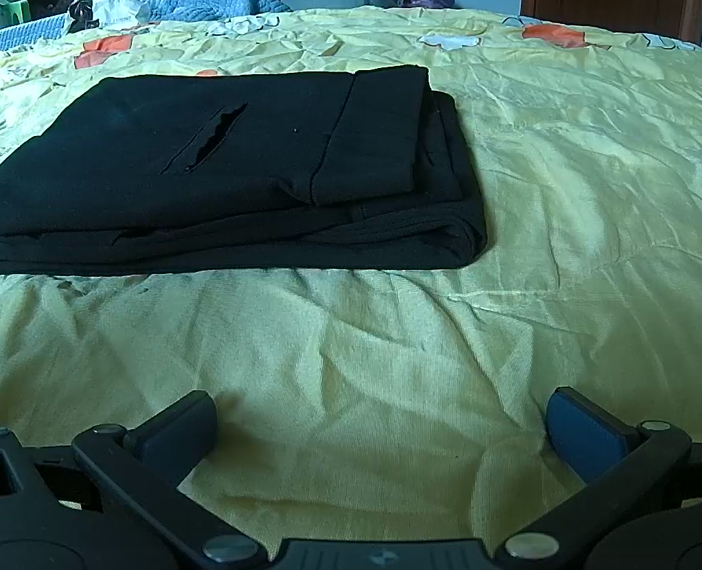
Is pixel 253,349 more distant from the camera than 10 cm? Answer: Yes
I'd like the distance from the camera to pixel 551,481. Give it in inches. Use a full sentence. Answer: From where the picture was taken, pixel 551,481 is about 4.9 in away.
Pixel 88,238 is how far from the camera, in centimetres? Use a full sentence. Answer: Measured from the camera, pixel 88,238 is 19.6 cm away.
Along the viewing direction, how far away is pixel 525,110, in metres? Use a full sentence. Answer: The depth of pixel 525,110 is 0.325 m.
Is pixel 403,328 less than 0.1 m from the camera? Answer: No
